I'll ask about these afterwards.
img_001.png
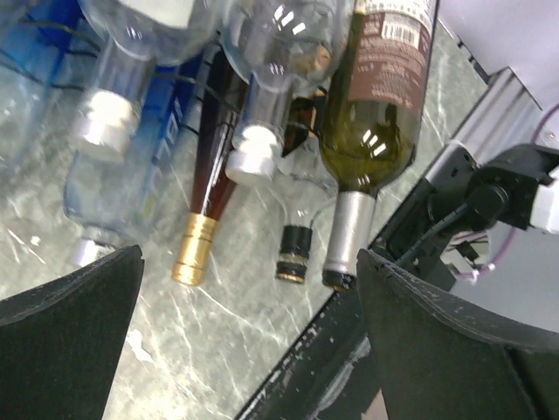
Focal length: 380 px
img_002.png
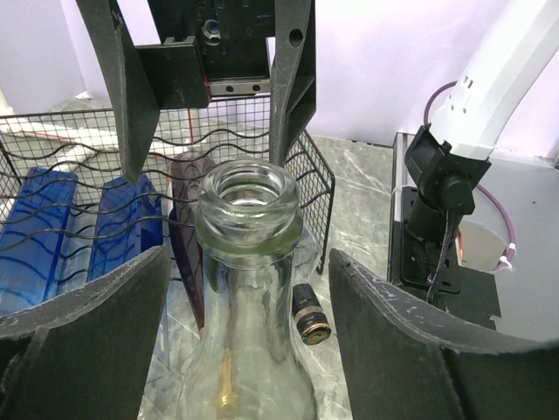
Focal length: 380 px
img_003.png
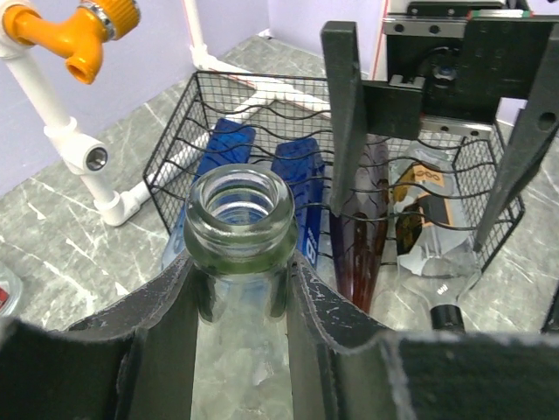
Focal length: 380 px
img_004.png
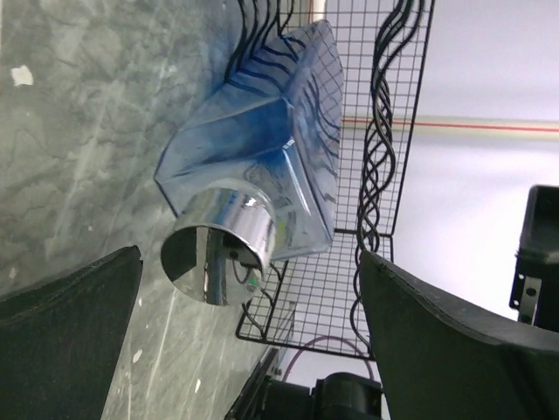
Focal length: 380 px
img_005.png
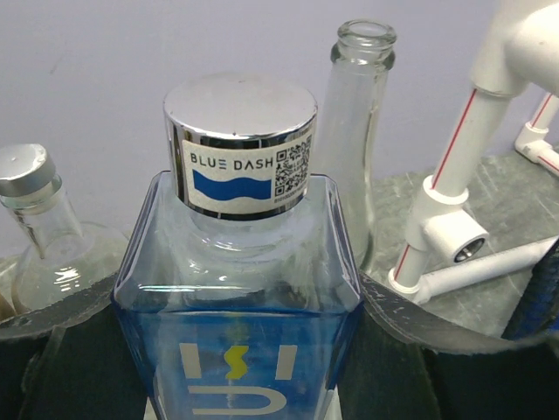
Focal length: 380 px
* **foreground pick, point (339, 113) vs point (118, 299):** point (118, 299)
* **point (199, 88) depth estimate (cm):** 8
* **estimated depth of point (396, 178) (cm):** 58
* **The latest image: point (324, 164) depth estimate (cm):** 24
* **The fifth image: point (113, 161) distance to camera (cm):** 42
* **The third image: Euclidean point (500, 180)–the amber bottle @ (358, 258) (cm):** 23
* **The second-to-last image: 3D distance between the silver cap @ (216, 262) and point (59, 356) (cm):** 5
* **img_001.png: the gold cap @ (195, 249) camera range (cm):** 33
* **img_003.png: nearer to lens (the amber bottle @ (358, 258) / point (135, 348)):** point (135, 348)
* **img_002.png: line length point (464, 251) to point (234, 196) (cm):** 48
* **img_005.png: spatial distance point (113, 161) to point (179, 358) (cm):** 38
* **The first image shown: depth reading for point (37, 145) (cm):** 34
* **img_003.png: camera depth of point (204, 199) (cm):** 11
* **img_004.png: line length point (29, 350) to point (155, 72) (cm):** 14
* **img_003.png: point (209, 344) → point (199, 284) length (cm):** 3
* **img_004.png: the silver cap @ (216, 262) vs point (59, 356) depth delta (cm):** 3
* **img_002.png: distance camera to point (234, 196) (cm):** 11
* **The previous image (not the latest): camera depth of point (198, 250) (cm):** 12
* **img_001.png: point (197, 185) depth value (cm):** 35
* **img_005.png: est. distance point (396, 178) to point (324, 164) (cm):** 37
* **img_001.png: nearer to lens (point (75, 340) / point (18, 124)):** point (75, 340)
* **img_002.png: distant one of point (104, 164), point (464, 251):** point (104, 164)
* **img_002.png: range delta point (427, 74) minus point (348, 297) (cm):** 56
